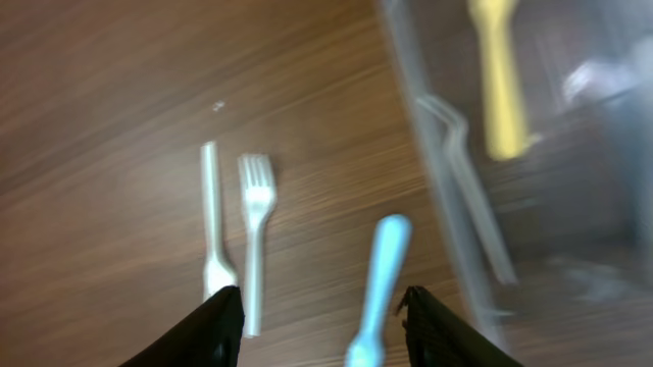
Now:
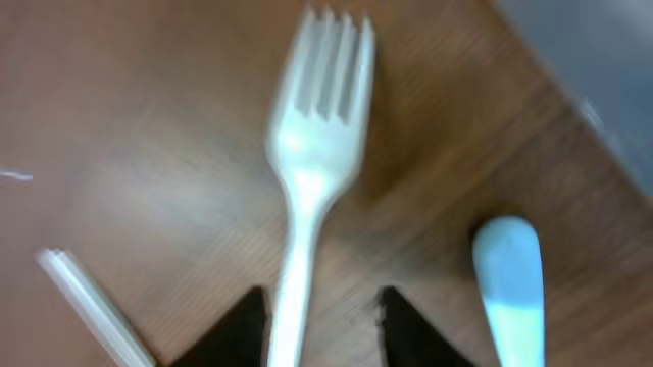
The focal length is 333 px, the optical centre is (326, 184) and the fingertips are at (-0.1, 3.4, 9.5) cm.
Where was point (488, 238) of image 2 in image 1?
[383, 220]
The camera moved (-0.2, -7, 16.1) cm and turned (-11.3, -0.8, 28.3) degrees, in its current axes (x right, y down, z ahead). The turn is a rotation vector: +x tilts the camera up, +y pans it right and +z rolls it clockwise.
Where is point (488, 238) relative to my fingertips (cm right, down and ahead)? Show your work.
Same point in image 1: (383, 220)
Lens distortion: small
Corrected for the turn = (383, 220) rotated by (11.3, 0.8, -28.3) degrees = (382, 124)
Parallax in y = 124 − 238 = -114 px
Pixels from centre = 124 − 184 = -60 px
Depth = (focal length × move down − pixels from centre × move ahead) / parallax = (333 × (-7) − (-60) × 16.1) / (-114) = (-2331 − (-966)) / (-114) = -1365 / (-114) = 12.0 cm
Right of the camera = (x − centre x) × depth / focal length = (488 − 326) × 12.0 / 333 = 5.8 cm
Down from the camera = (y − centre y) × depth / focal length = (238 − 184) × 12.0 / 333 = 1.9 cm
From the fingertips = (right, down, depth) − fingertips = (5.8, 1.9, 12.0) − (-0.1, 3.4, 9.5) = (5.9, -1.5, 2.5) cm
Would closing now pinch that exact spot? no
